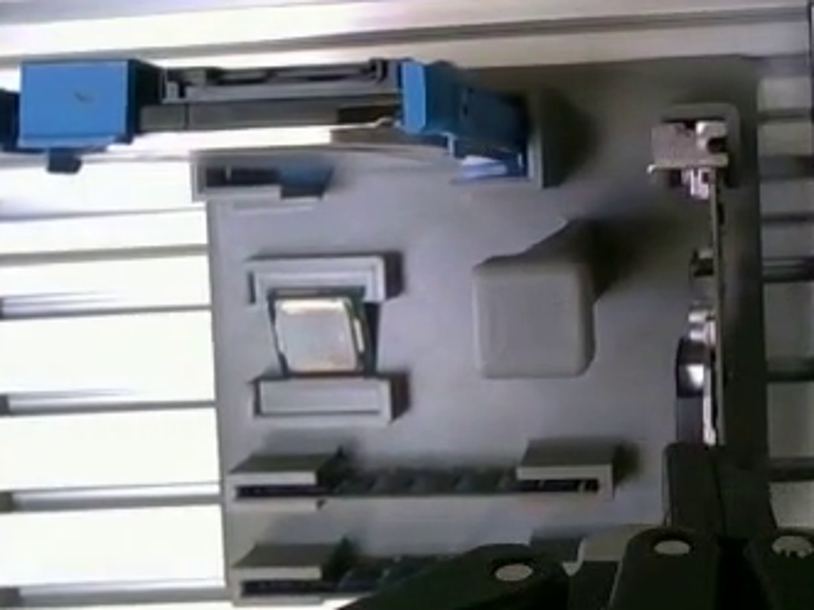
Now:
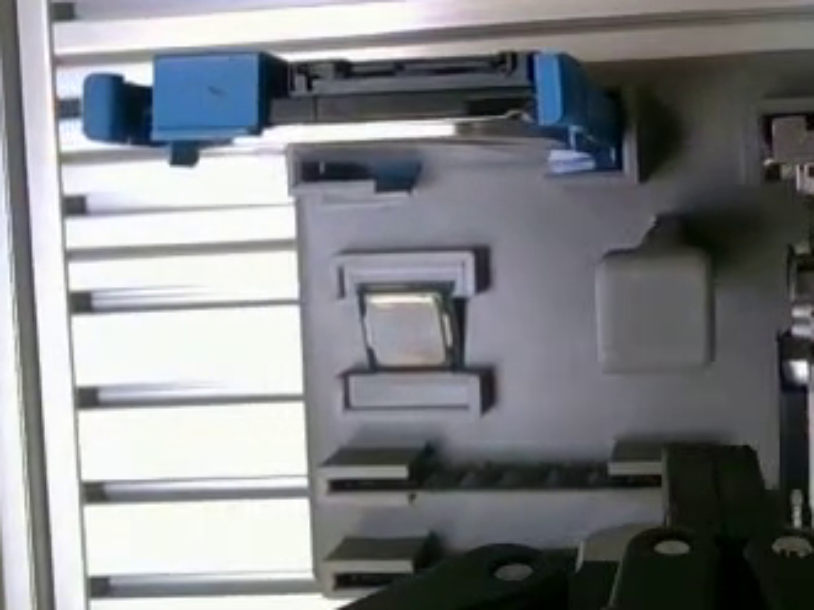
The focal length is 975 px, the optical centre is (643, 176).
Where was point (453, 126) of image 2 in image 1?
[329, 133]
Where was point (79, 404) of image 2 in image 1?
out of view
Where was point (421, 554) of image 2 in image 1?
[332, 561]
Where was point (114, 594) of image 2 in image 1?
[23, 604]
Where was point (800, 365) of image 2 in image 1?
[697, 369]
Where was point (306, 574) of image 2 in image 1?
[217, 581]
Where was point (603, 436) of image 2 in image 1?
[517, 440]
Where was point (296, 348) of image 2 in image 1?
[208, 353]
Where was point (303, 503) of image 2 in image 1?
[215, 510]
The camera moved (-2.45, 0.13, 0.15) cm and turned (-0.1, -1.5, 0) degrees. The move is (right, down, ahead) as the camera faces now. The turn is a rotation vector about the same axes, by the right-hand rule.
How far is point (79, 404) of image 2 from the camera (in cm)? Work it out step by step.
Same point in image 1: out of view, so can't triangulate
Depth by eye ~ 39.9 cm
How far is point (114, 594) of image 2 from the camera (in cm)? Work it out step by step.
Same point in image 1: (23, 604)
Lens distortion: too large to triangulate
Depth by eye ~ 39.8 cm
